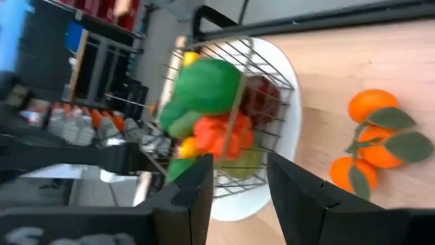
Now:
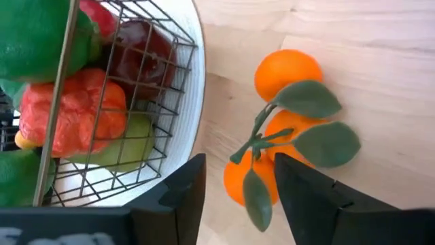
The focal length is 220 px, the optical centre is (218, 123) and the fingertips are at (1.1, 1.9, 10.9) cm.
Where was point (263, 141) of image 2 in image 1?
[363, 143]
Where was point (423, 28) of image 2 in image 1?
out of view
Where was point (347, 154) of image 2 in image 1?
[425, 152]
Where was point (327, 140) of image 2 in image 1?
[409, 142]
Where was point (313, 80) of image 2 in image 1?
[393, 107]
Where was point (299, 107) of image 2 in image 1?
[385, 123]
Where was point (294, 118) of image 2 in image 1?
[381, 131]
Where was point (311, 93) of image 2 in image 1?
[393, 114]
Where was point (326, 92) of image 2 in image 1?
[404, 113]
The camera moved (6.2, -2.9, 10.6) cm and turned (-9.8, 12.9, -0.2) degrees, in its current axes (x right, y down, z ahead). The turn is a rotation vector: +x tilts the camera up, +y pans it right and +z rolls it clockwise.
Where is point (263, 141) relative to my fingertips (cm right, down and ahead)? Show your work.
Match in image 1: (363, 143)
Lens distortion: small
With the camera's turn undone = (363, 143) rotated by (9.8, -12.9, 0.2) degrees = (300, 105)
Shift in x = 300 - 263 = 37 px
Pixels from centre = 300 - 218 = 82 px
Depth = (focal length * move right - pixels from centre * move ahead) / shift = (220 * 6.2 - 82 * 10.6) / 37 = (1364 - 869.2) / 37 = 494.8 / 37 = 13.4 cm
Right of the camera = (x - centre x) * depth / focal length = (263 - 218) * 13.4 / 220 = 2.7 cm
Down from the camera = (y - centre y) * depth / focal length = (141 - 123) * 13.4 / 220 = 1.1 cm
Offset = (right, down, depth) - fingertips = (2.7, 1.1, 13.4) - (1.1, 1.9, 10.9) = (1.6, -0.8, 2.5) cm
Would the fingertips close on that exact spot? no
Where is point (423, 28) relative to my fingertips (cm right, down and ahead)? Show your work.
Match in image 1: out of view, so can't triangulate
Depth ≈ 12.6 cm
Right of the camera ≈ 11.9 cm
Down from the camera ≈ -5.5 cm
Offset = (right, down, depth) - fingertips = (11.9, -5.5, 12.6) - (1.1, 1.9, 10.9) = (10.8, -7.4, 1.7) cm
Would the fingertips close on that exact spot? no
